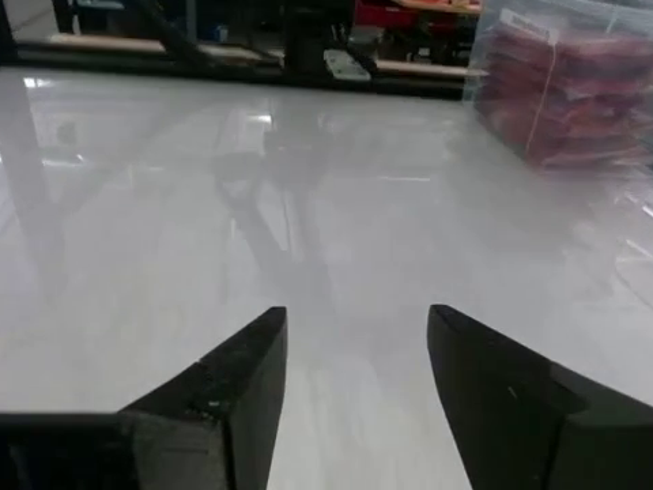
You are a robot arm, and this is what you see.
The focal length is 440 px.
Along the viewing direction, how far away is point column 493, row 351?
~3.1 in
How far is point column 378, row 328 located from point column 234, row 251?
~4.1 in
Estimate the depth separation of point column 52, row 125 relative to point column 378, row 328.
~5.5 in
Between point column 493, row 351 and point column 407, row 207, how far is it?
~10.9 in
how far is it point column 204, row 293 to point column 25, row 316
~3.5 in
